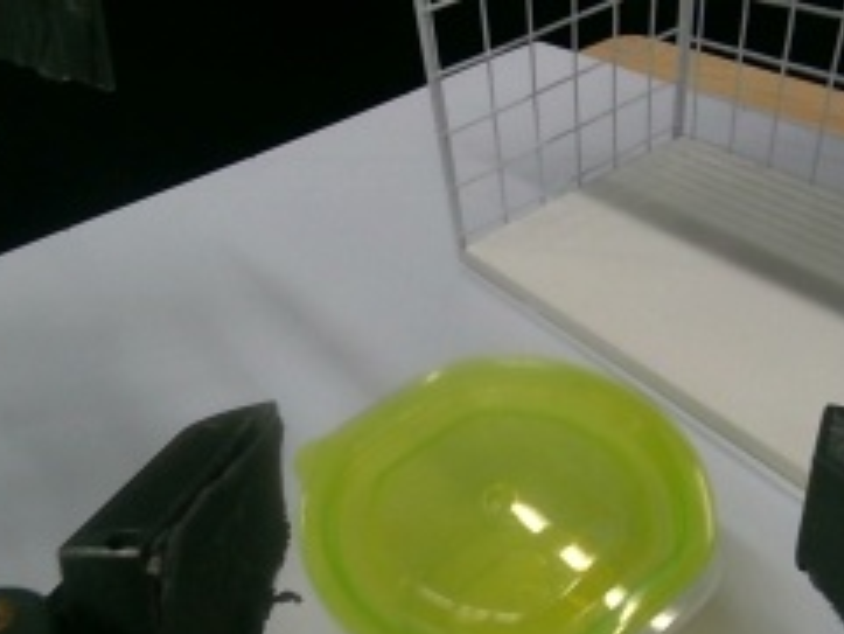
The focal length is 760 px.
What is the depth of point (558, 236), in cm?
36.8
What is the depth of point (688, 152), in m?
0.411
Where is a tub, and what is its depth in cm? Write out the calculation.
Position in the image: (509, 516)
Opposite edges: (345, 626), (682, 439)
Size in pixels = √((682 - 345)² + (626 - 439)²) = 385 px
Physical size ≈ 9.9 cm
Distance from the camera = focal length · physical size / size in pixels = 760 · 9.9 / 385 = 19.5 cm
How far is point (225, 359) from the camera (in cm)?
35.6
